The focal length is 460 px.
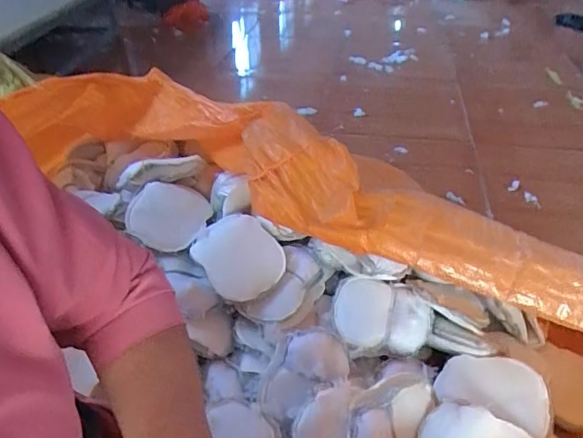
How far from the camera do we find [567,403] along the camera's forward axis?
80.8 centimetres

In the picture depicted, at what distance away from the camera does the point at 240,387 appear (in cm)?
80.1

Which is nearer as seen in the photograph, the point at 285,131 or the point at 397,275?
the point at 285,131

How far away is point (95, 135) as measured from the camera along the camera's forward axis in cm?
107.8

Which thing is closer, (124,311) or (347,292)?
(124,311)

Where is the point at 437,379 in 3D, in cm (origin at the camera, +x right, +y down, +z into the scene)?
(26.2, 28.9, 82.4)

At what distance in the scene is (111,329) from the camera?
372mm

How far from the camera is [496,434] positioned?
2.204 ft

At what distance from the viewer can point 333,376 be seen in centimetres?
74.8

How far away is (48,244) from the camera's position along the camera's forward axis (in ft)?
0.903

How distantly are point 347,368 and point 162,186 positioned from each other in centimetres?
48.6

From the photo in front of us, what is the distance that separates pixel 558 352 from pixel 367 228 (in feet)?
2.217

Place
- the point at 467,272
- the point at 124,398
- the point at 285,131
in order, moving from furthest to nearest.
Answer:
the point at 285,131
the point at 467,272
the point at 124,398

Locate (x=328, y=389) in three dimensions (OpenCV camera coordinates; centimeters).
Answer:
(5.8, 27.0, 72.4)

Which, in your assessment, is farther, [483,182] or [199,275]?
[483,182]

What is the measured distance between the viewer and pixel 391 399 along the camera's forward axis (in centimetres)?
72.2

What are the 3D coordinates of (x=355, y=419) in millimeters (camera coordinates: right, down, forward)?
(99, 308, 703)

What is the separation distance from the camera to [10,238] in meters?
0.249

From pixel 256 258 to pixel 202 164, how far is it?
0.795 ft

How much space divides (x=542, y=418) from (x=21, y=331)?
0.746m

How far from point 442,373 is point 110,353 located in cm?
63.8

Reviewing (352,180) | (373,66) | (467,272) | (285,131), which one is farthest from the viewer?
(373,66)

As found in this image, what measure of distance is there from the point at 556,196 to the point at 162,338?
133.8 centimetres
